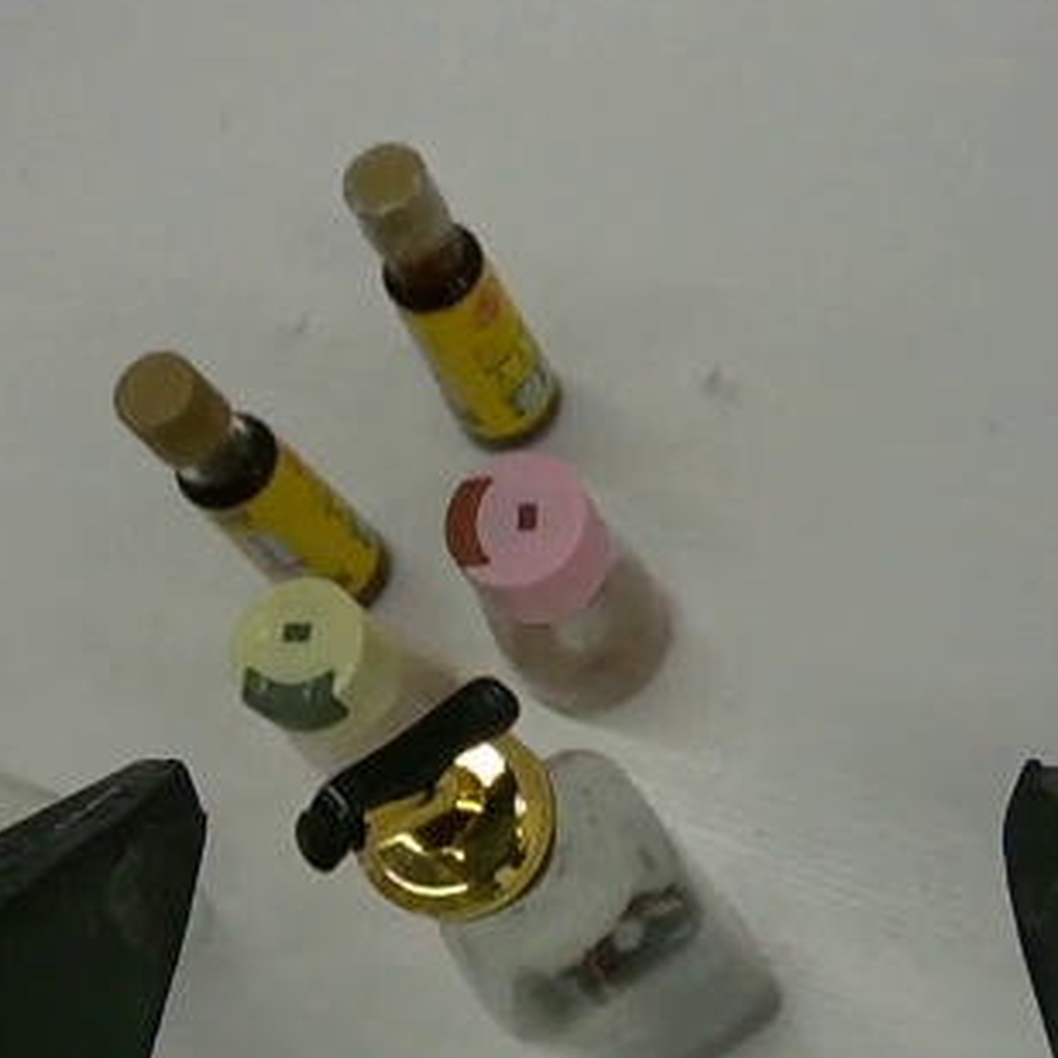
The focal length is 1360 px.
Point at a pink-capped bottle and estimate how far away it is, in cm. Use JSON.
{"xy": [571, 599], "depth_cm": 42.9}
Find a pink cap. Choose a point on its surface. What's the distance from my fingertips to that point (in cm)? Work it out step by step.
Where the fingertips would meet: at (593, 792), depth ≈ 14.9 cm
Pink cap: at (523, 530), depth ≈ 41.9 cm
Ahead = object depth - fingertip depth = 41.9 - 14.9 = 27.0 cm
Right of the fingertips ≈ -2.1 cm
Down from the fingertips ≈ -4.3 cm
Distance = √(ahead² + right² + down²) = √(27.0² + (-2.1)² + (-4.3)²) = 27.4 cm
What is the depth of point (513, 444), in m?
0.553
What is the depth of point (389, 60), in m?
0.646
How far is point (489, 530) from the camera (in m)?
0.421
